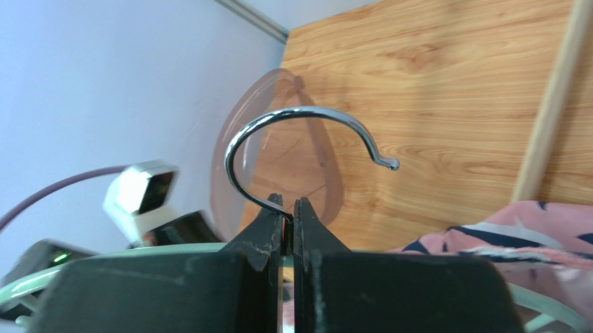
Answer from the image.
[request] Range to the point at (x=548, y=24)?
[reply] Roughly 0.432 m from the viewpoint.
[request] Range to the point at (x=146, y=120)?
[reply] Roughly 0.728 m from the viewpoint.
[request] Range to the point at (x=442, y=115)?
[reply] Roughly 0.514 m from the viewpoint.
[request] Range to the point at (x=425, y=249)?
[reply] Roughly 0.438 m from the viewpoint.
[request] Range to the point at (x=459, y=51)?
[reply] Roughly 0.517 m from the viewpoint.
